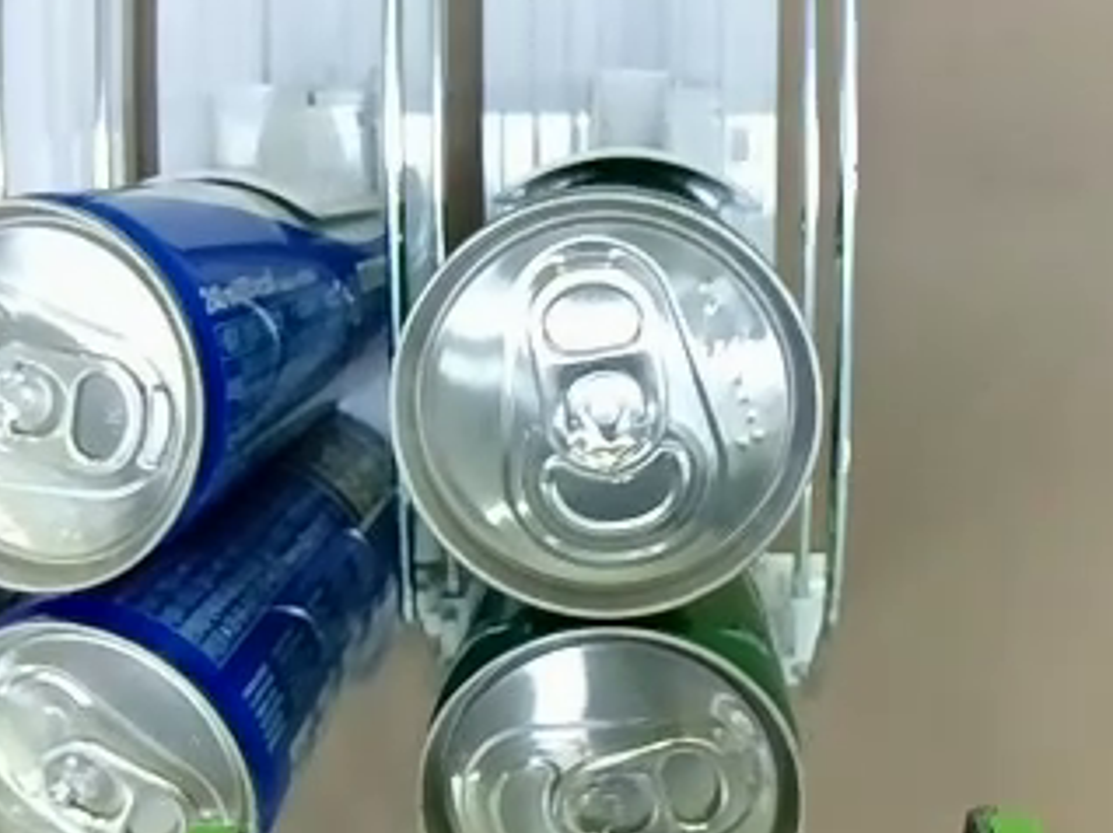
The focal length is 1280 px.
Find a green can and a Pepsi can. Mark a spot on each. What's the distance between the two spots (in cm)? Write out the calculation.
Green can: at (610, 771), depth ≈ 15.8 cm
Pepsi can: at (96, 358), depth ≈ 14.8 cm
Gap in the image plane ≈ 8.2 cm
Depth gap = 15.8 - 14.8 = 1.0 cm
Distance = sqrt(gap in the image plane^2 + depth gap^2) = sqrt(8.2^2 + 1.0^2) = 8.3 cm
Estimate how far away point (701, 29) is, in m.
0.270
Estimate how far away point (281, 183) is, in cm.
26.6
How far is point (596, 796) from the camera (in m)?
0.159
